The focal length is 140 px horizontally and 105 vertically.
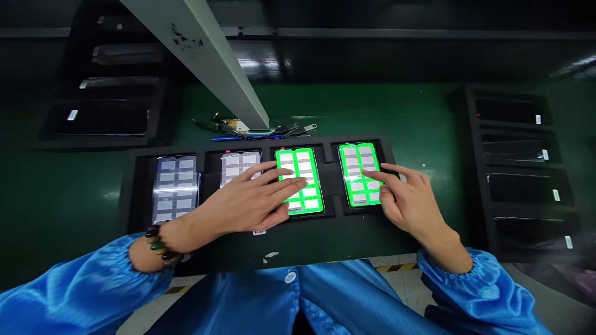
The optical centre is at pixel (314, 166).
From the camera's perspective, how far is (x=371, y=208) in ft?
0.91

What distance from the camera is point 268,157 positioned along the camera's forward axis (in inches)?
10.64

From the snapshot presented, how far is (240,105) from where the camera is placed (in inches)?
8.44

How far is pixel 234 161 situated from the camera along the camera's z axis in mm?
275

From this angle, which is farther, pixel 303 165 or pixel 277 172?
pixel 303 165

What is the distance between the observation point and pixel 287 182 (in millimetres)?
217

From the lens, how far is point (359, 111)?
34.7 cm

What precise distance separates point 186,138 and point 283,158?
20.9cm

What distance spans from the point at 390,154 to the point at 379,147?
0.03 metres

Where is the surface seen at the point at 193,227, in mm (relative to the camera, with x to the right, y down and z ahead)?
(-146, 98, 175)

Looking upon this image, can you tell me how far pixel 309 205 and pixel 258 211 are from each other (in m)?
0.10

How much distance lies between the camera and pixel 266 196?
196mm

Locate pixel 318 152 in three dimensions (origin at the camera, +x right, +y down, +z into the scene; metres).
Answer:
(0.012, -0.038, 0.301)

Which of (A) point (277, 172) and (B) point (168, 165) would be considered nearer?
(A) point (277, 172)

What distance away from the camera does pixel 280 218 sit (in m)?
0.21

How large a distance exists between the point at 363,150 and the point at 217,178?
0.960 ft

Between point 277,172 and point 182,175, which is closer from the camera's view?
point 277,172

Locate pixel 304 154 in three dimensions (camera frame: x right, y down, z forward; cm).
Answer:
(-1.8, -3.1, 28.5)

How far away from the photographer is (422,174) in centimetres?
24.0

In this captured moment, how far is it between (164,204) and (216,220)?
0.16 metres

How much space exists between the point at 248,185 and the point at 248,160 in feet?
0.33
